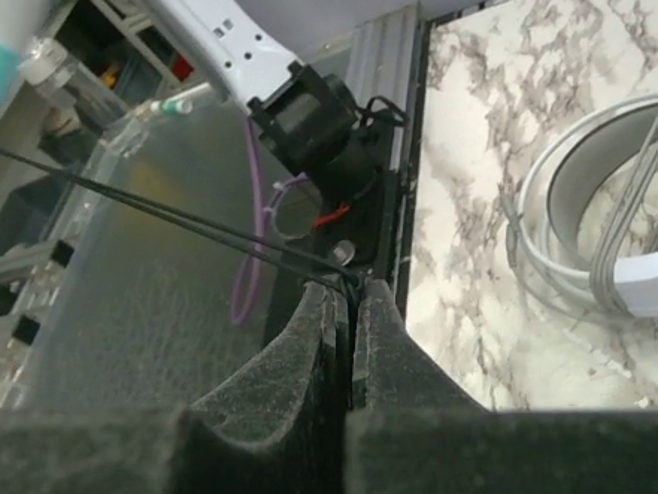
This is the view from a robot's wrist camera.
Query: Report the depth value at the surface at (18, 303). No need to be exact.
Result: approx. 35 in
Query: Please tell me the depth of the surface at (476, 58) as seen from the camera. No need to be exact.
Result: approx. 27 in
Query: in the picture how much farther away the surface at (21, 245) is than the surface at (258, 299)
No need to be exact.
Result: approx. 77 in
